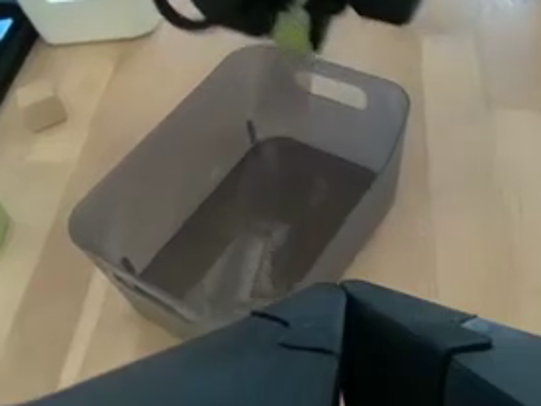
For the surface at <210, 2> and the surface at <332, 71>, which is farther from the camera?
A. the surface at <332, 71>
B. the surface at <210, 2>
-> A
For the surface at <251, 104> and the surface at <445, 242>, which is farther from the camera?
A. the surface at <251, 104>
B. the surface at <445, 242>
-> A
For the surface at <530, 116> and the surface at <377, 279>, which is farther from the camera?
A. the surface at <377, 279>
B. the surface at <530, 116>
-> B
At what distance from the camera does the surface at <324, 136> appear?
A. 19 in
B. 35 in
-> A
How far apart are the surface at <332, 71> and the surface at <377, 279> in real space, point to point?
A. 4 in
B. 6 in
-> B
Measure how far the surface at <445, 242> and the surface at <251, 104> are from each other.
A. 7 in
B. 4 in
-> A
